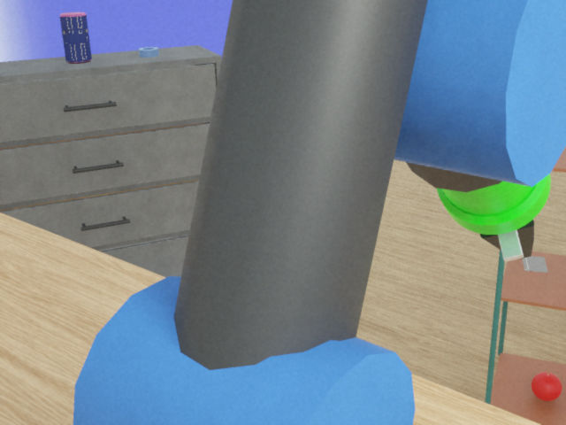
Prompt: Between the spot at pixel (381, 88) and the spot at pixel (447, 320), what's closest to the camera?
Response: The spot at pixel (381, 88).

Prompt: What's the distance from my viewpoint to the spot at pixel (248, 305) (millimetres)? Roughly is fine.
Response: Around 267 millimetres.

Prompt: Of the two, the spot at pixel (519, 180) and the spot at pixel (102, 76), which is closest to the camera?
Response: The spot at pixel (519, 180).

Prompt: How far off is the spot at pixel (471, 81) from whoever took this picture (millimetres)? Roughly is fine.
Response: Around 275 millimetres.

Prompt: Guess how far the spot at pixel (314, 182) is from the lens. (Unit: millimetres) Roughly is fine.
Response: Around 261 millimetres.

Prompt: What distance separates the spot at pixel (447, 320) from the spot at pixel (314, 182) (millimetres)? Roughly is fine.
Response: Around 1956 millimetres.

